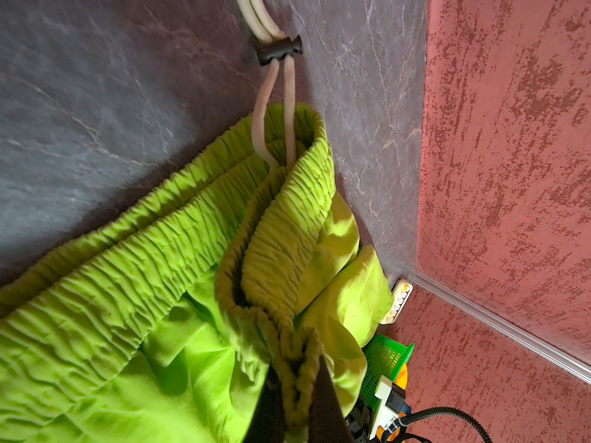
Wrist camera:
If I'm looking through this camera, how far away is the spot at pixel (288, 57)? Measure in centimeters. 13.3cm
I'd like the distance from the camera to the spot at pixel (193, 249). Measure in centimeters. 12.0cm
What's the camera depth reading for the spot at pixel (561, 26)? Measure in centimeters. 22.1cm
depth from camera for the spot at pixel (289, 173)
Measure in centimeters. 12.6cm
Depth reading at the spot at pixel (293, 196)? Measure in centimeters. 11.2cm
